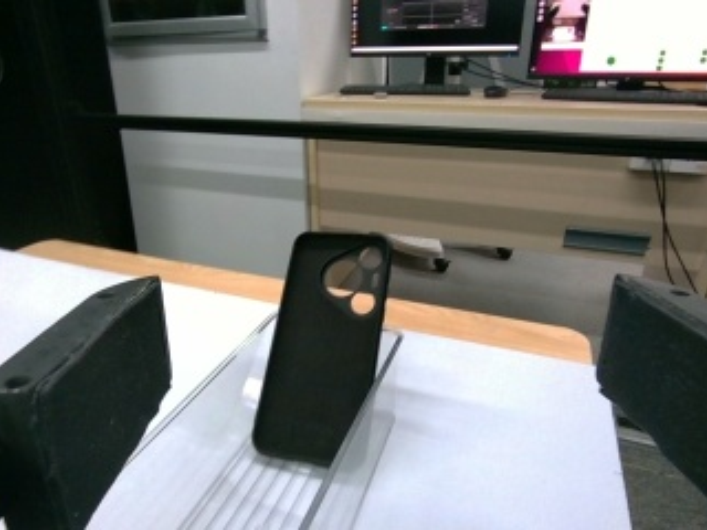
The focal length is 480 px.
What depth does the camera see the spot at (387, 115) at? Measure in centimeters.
140.8 centimeters

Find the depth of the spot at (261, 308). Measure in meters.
0.517 meters

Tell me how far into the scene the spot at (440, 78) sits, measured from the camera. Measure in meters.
1.822 meters

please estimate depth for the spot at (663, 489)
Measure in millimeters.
1085 millimeters

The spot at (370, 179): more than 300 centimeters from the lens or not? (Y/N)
N

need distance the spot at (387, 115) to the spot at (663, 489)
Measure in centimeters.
115.9 centimeters

